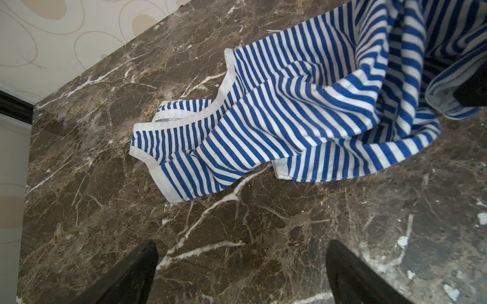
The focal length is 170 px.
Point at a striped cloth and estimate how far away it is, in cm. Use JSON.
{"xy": [330, 93], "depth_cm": 13.7}
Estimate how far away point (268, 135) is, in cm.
16.9
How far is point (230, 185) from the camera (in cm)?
19.9
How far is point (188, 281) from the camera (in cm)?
17.7
